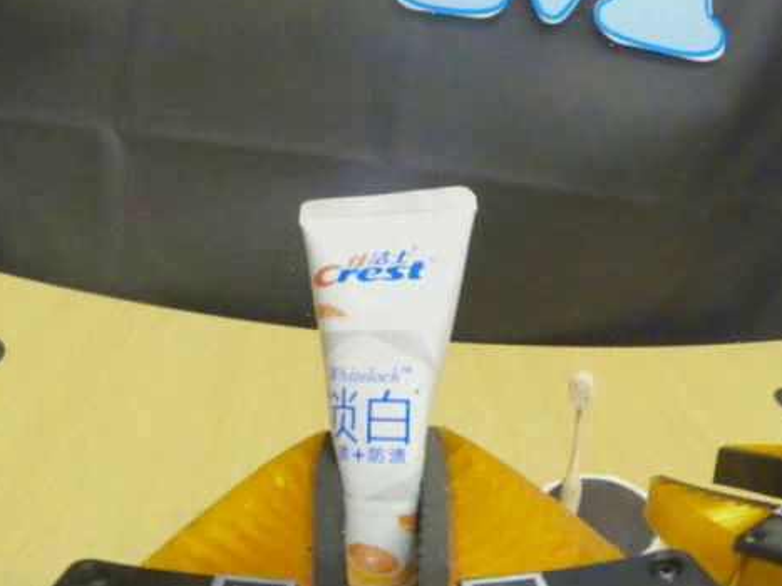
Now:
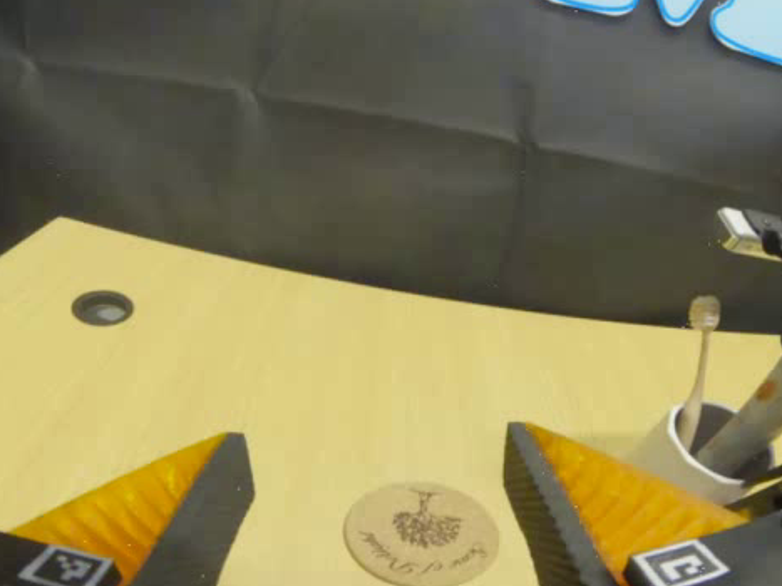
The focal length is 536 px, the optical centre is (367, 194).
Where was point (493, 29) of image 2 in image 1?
[350, 43]
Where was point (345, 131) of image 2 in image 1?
[203, 162]
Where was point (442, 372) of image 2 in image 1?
[296, 411]
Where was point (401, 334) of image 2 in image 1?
[260, 370]
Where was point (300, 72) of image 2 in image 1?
[155, 105]
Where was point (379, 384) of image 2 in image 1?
[226, 425]
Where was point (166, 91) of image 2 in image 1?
[35, 131]
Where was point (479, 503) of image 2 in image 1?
hidden
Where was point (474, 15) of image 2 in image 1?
[327, 31]
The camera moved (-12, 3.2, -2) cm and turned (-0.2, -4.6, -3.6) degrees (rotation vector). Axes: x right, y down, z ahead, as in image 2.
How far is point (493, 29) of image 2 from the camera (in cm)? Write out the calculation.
In image 1: (350, 43)
Lens distortion: too large to triangulate
Depth ≈ 63.3 cm
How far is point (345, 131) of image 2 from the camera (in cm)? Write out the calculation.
In image 1: (203, 162)
Lens distortion: too large to triangulate
Depth ≈ 67.1 cm
